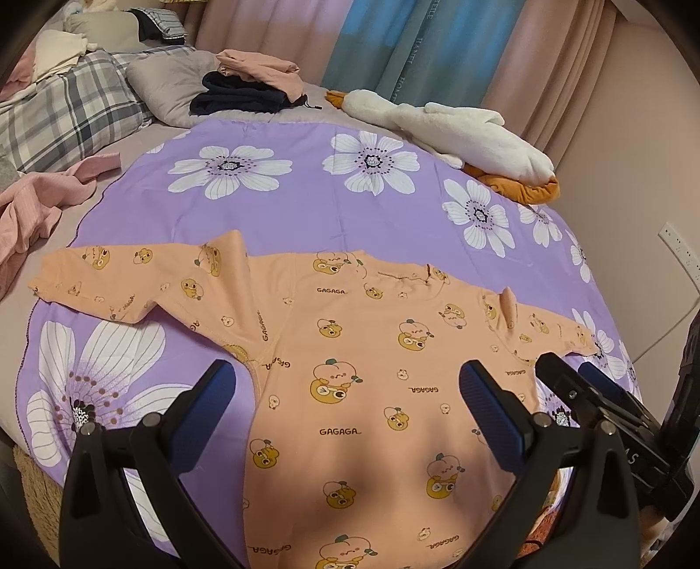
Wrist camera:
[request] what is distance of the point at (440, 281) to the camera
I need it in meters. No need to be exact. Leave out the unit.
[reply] 0.38
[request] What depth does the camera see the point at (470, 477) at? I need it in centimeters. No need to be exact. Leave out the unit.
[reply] 19
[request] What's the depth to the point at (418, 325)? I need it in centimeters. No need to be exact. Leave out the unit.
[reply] 31
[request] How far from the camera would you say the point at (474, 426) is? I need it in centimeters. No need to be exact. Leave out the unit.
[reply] 23
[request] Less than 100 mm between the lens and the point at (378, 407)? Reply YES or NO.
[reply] NO.
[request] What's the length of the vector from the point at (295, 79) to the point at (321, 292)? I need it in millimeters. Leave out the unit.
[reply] 664
